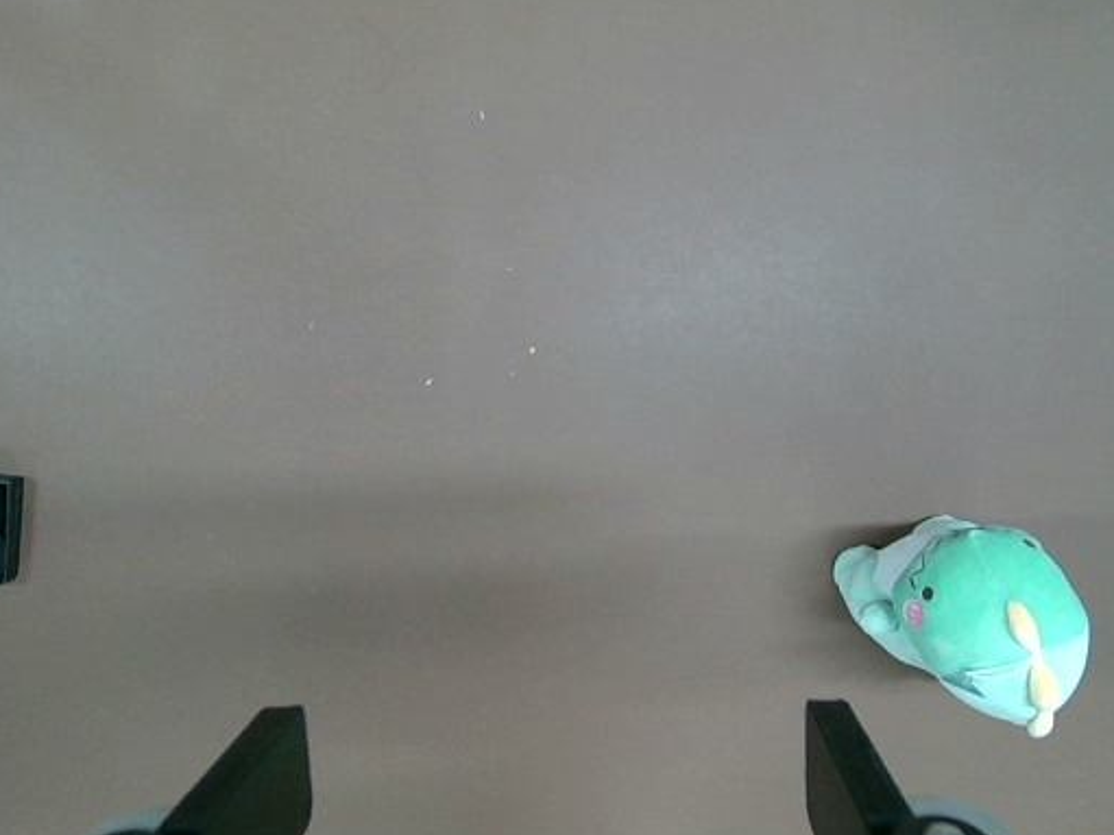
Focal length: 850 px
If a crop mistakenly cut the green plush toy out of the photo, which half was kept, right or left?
Left.

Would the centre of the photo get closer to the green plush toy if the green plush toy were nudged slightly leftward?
Yes.

